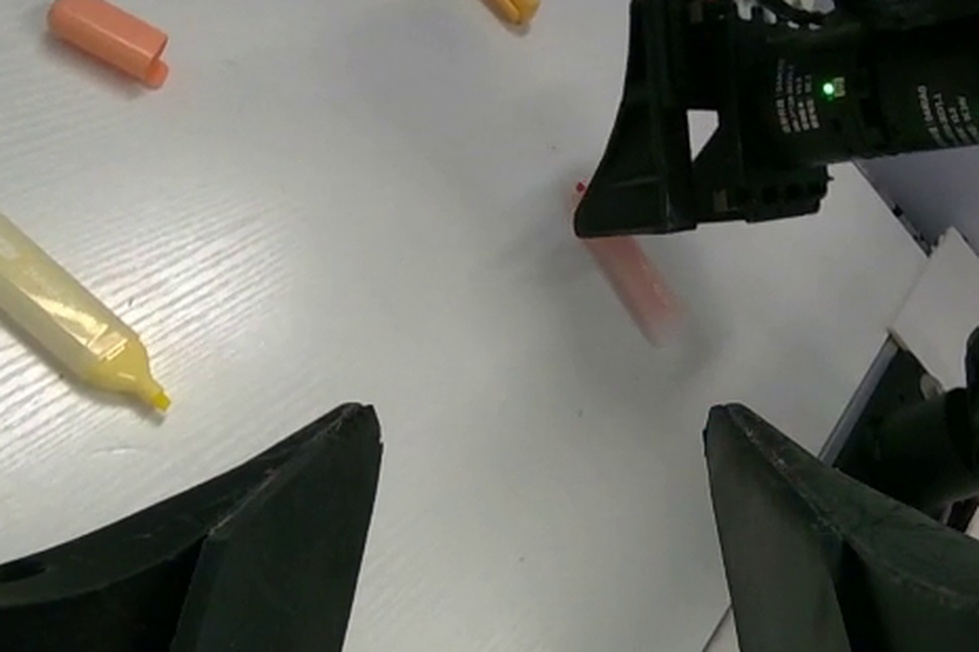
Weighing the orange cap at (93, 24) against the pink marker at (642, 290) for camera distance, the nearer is the orange cap.
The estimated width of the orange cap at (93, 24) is 2 centimetres.
